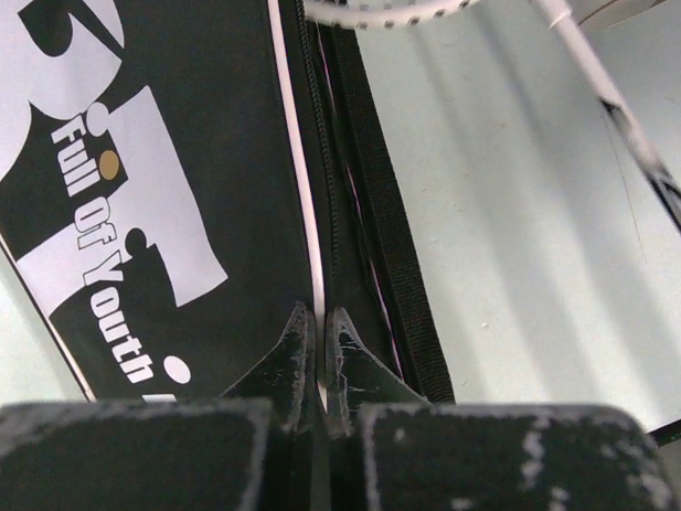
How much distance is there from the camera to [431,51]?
0.250m

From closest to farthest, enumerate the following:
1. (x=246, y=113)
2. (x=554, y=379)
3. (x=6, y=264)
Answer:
(x=246, y=113), (x=6, y=264), (x=554, y=379)

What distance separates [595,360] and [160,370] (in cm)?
22.9

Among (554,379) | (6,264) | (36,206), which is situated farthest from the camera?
(554,379)

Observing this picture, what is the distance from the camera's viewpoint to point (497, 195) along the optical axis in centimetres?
25.7

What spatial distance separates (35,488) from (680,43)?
1.108 ft

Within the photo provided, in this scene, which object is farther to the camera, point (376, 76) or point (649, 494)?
point (376, 76)

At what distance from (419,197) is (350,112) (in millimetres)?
57

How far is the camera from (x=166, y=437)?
0.032 meters

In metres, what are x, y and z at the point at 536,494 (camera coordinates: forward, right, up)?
(0.030, 0.013, -0.015)

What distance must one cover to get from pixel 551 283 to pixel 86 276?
9.02 inches

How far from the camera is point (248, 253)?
163mm

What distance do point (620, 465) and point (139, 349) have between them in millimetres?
181

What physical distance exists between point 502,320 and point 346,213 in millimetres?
105

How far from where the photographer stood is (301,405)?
7.5 cm

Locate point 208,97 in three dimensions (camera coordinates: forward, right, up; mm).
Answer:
(156, -44, 52)

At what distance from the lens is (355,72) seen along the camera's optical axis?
241 millimetres

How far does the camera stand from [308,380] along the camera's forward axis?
0.089 metres

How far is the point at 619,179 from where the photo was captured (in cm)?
26.3

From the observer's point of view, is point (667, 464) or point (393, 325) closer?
point (393, 325)

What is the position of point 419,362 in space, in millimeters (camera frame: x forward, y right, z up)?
(248, 41, -56)

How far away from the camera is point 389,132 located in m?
0.249

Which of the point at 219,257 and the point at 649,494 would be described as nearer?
the point at 649,494
